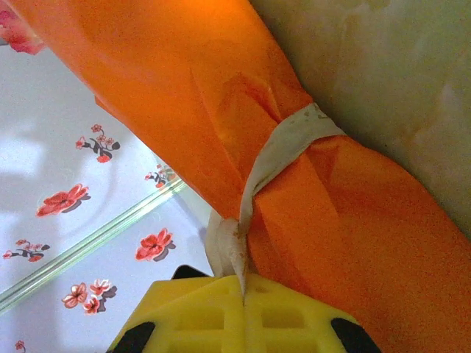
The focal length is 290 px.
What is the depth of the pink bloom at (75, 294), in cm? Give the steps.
Actual size: about 6.3 cm
Edges: (63, 301), (85, 290)
Size in the image = sqrt((85 - 63)^2 + (301 - 290)^2) = 25 px
Distance from the camera = focal length * actual size / size in the image = 290 * 6.3 / 25 = 73.1 cm
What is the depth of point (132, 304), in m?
0.768
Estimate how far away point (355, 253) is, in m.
0.084
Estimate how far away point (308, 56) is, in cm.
10.2
